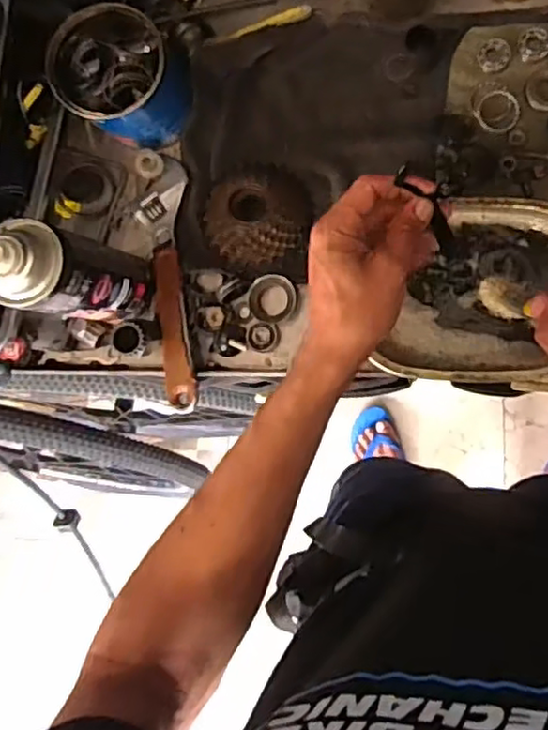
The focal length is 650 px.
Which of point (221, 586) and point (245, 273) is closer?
point (221, 586)

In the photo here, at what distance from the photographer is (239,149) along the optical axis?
0.615m

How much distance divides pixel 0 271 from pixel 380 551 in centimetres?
33.9

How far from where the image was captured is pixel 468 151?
556 millimetres

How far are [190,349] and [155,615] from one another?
24.8 centimetres

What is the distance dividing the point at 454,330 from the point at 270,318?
6.54 inches

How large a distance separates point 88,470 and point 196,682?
1.043m

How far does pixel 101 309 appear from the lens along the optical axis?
1.872 ft

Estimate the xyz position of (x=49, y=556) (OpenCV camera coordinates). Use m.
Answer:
(-0.495, 0.422, 1.705)

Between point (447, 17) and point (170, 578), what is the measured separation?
512 millimetres

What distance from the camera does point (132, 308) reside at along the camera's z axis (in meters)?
0.612

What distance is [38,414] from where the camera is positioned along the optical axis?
4.241 ft

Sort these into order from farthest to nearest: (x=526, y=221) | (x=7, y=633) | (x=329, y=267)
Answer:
(x=7, y=633)
(x=526, y=221)
(x=329, y=267)

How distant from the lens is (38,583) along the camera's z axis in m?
1.711

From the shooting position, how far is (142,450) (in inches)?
56.62

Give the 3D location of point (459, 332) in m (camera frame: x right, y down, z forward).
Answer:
(0.161, -0.030, 0.545)

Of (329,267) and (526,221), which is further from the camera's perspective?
(526,221)

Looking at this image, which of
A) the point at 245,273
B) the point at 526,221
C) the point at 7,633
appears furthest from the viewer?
the point at 7,633

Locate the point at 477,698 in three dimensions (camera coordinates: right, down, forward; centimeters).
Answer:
(8.8, 13.8, 28.5)

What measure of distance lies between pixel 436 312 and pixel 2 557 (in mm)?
1425

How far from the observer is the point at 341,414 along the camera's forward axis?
1407 millimetres

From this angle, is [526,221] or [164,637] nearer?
[164,637]

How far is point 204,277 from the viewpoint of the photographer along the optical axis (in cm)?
62.9
